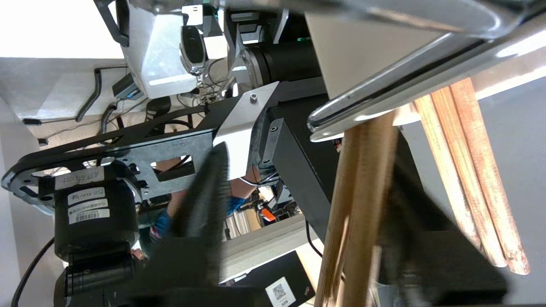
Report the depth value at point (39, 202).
About 314 millimetres

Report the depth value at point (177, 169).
About 383 millimetres

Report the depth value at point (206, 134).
About 327 millimetres

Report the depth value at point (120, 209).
About 311 millimetres

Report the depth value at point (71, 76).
About 846 millimetres

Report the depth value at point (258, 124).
About 359 millimetres

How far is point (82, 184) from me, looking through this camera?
About 303 millimetres

